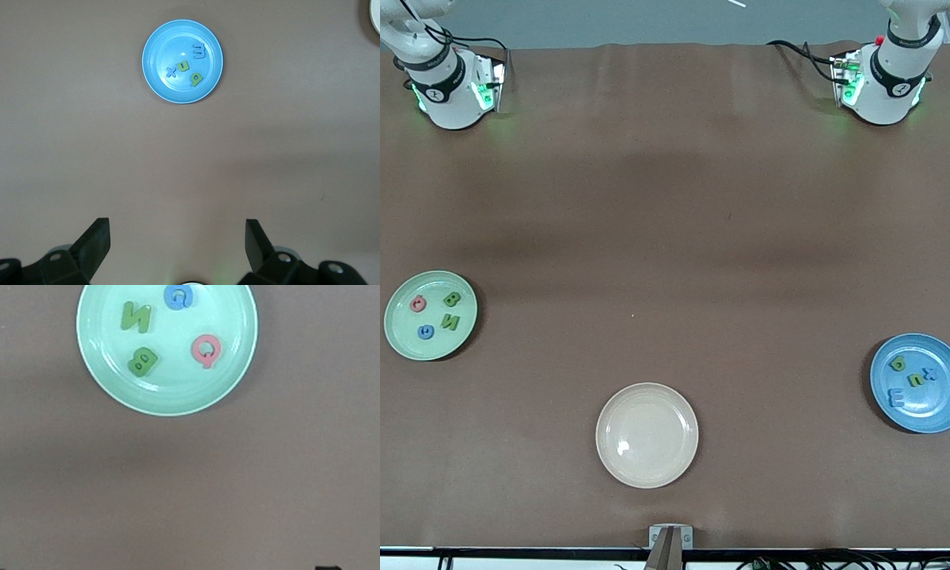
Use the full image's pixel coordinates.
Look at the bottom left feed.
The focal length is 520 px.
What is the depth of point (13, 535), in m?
0.65
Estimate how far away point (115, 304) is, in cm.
58.5
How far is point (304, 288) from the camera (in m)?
0.57
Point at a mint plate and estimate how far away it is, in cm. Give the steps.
Position in the image: (110, 287)
Edges: (77, 325), (257, 325)
Size in pixels = 257 − 77 = 180 px
True size ≈ 19.8 cm
Distance = focal length × true size / size in pixels = 520 × 19.8 / 180 = 57.2 cm
